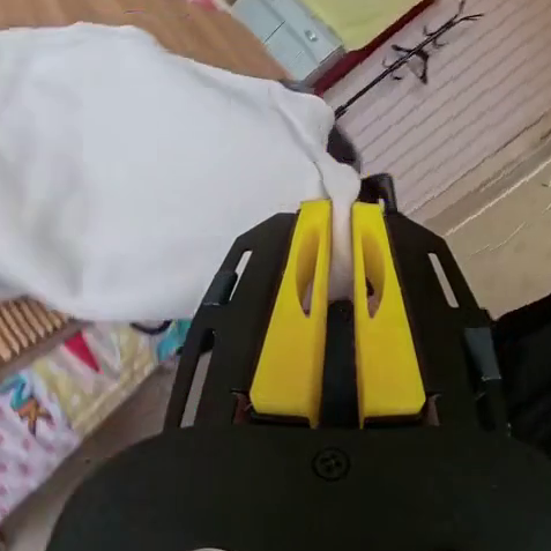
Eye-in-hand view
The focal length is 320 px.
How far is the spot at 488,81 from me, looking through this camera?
195.6 centimeters.
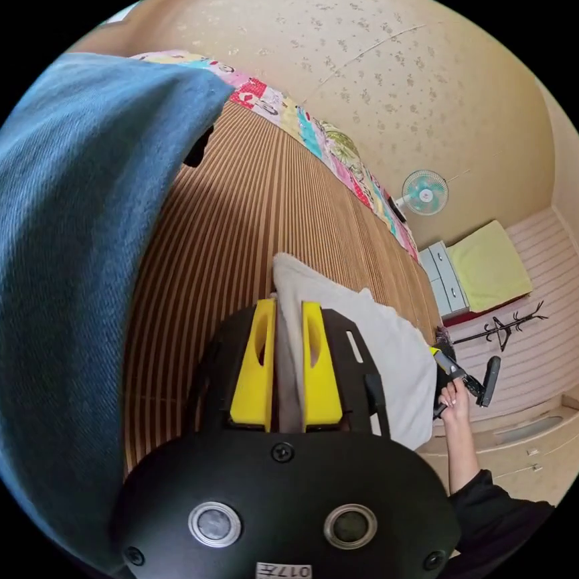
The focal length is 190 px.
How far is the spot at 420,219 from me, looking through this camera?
181.1 centimeters.
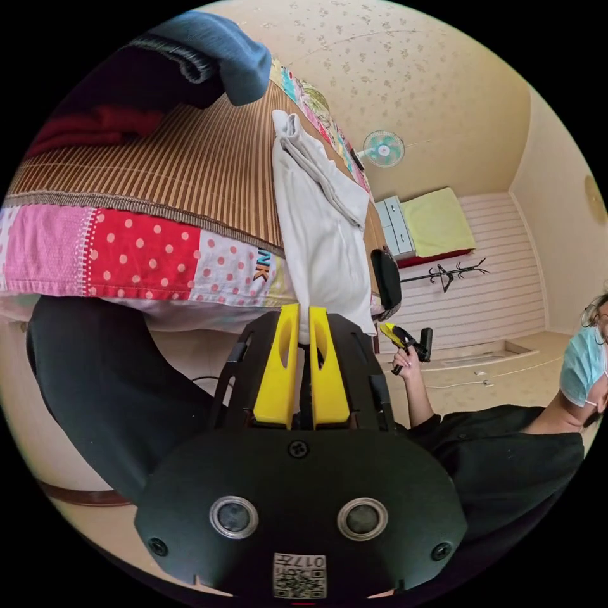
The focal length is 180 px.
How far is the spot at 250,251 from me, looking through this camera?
22.6 centimeters.
